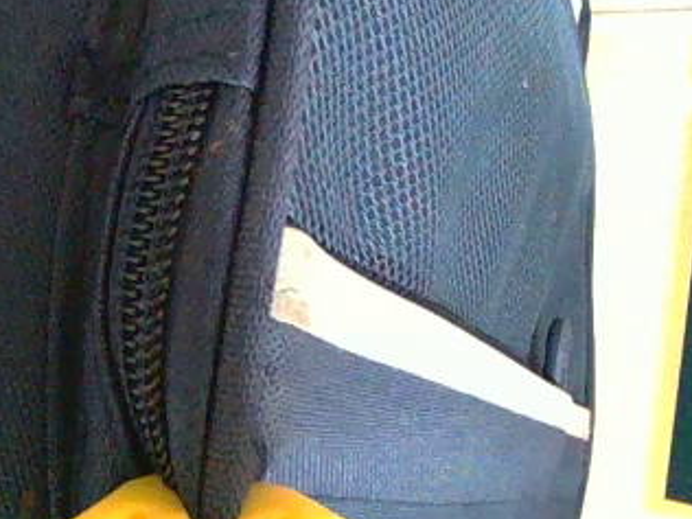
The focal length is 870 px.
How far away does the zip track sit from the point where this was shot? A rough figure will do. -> 9 centimetres from the camera.
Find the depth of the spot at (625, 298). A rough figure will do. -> Around 75 centimetres.
